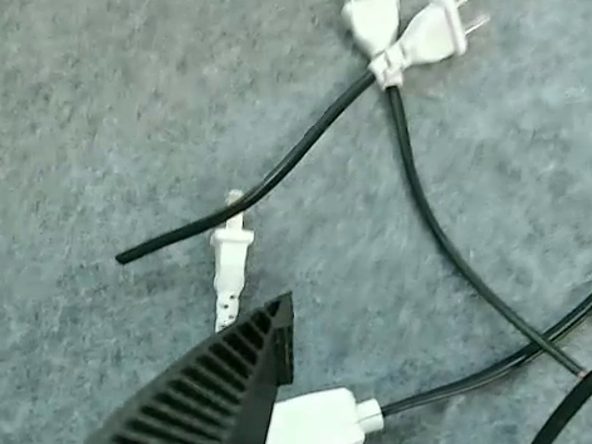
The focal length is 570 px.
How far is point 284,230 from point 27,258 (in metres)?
0.110

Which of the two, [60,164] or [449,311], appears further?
[60,164]

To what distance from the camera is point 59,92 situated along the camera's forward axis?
0.263 metres

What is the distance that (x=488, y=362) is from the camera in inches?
7.65

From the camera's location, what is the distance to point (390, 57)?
217mm

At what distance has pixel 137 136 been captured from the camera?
24.8 centimetres

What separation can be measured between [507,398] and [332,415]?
0.062m

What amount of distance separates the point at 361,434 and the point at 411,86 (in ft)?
0.442

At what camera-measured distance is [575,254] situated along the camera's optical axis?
0.648 feet

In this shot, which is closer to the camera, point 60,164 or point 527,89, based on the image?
point 527,89

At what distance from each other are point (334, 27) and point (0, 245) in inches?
6.67

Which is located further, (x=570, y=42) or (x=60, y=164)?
(x=60, y=164)

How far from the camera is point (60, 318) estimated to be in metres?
0.232

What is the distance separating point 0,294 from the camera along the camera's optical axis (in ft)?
0.789

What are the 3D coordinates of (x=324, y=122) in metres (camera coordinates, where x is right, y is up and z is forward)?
(0.012, 0.039, 0.225)

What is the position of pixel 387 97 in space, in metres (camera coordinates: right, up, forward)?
(0.037, 0.050, 0.229)

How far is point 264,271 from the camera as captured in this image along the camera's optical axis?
0.219 meters
